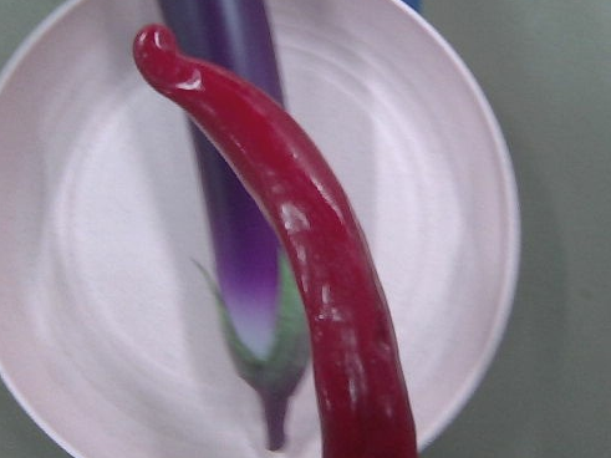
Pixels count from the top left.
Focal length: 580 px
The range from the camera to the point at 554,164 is 25.7 centimeters.
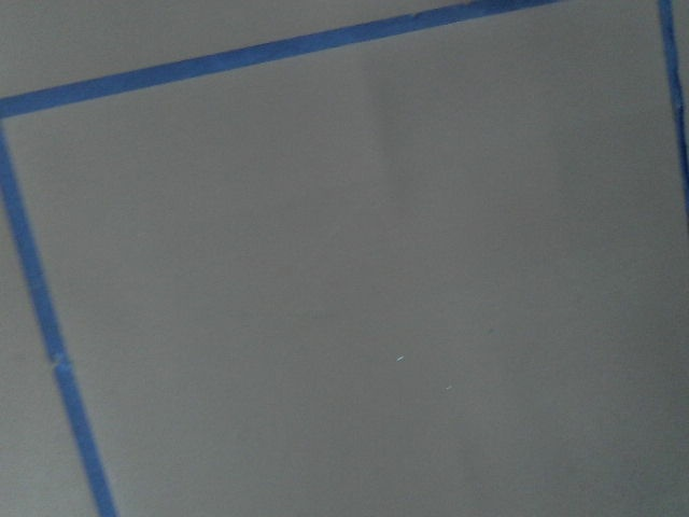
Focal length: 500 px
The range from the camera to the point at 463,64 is 30.0 centimeters.
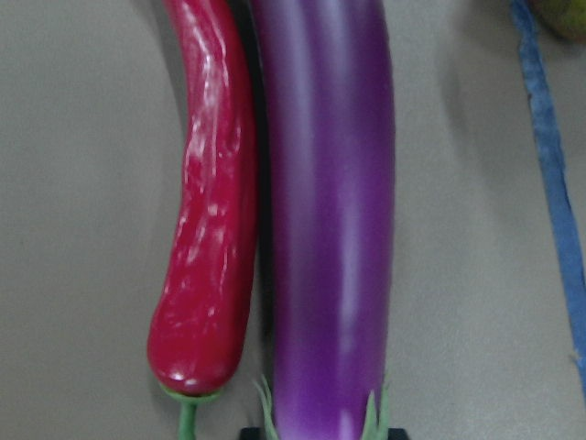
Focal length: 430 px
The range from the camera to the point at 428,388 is 16.4 centimeters.
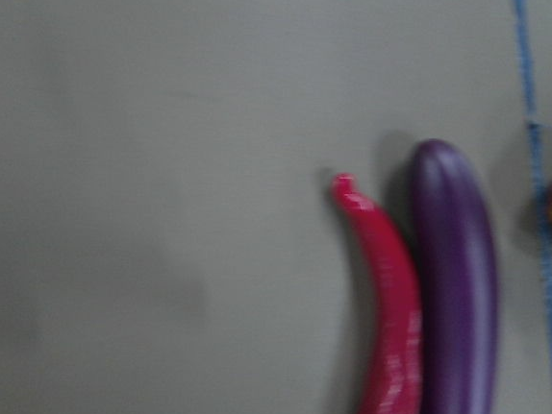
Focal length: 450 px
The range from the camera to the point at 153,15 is 22.3 centimeters.
